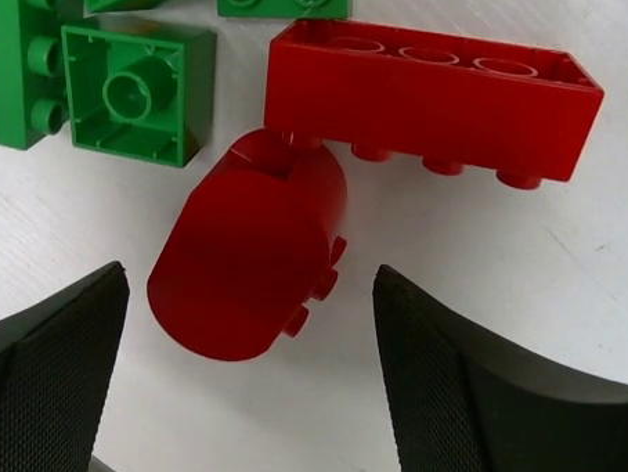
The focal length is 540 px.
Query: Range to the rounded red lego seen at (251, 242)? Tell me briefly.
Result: Looks like 131 mm.
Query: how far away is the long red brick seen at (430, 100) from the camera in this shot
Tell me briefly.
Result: 107 mm.
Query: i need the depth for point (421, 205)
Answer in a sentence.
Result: The camera is 152 mm from point (421, 205).
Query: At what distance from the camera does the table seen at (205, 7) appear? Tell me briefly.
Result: Roughly 134 mm from the viewpoint.
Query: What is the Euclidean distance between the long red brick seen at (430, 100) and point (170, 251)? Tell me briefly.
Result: Estimated: 74 mm.
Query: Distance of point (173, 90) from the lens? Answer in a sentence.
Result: That's 133 mm.
